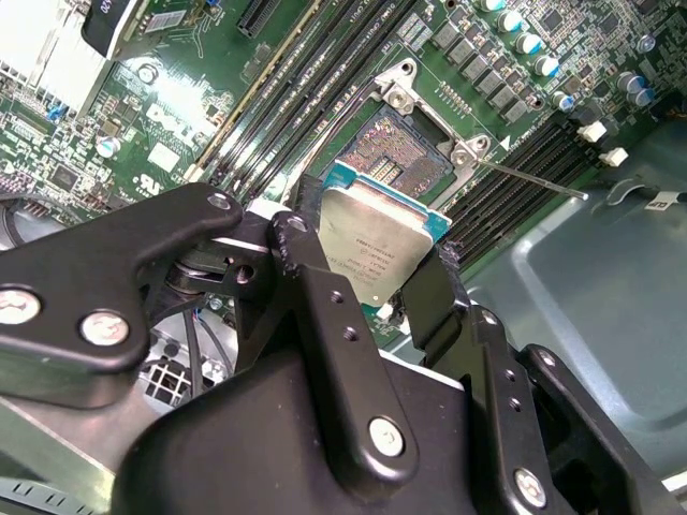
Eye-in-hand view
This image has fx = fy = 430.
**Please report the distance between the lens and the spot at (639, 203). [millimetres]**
Roughly 209 mm from the viewpoint.

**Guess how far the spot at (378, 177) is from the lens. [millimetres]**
231 mm from the camera.

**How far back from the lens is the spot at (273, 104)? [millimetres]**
About 209 mm from the camera.

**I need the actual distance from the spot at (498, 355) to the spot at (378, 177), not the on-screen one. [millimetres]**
It's about 146 mm.

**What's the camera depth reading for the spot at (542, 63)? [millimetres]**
Somewhere near 198 mm.

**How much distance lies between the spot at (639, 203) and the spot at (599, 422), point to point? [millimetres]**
approx 158 mm

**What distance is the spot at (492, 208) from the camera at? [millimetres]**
It's 242 mm away.

